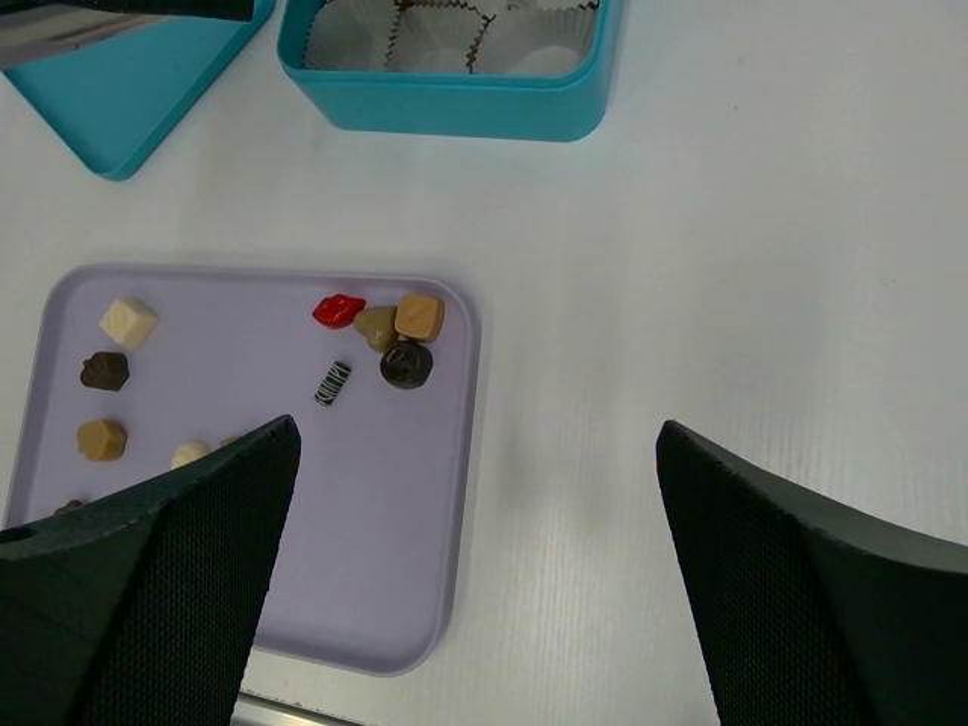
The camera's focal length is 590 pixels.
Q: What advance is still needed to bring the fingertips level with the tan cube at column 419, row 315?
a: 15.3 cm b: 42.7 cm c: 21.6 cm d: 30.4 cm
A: a
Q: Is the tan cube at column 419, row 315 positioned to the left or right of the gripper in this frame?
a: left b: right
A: a
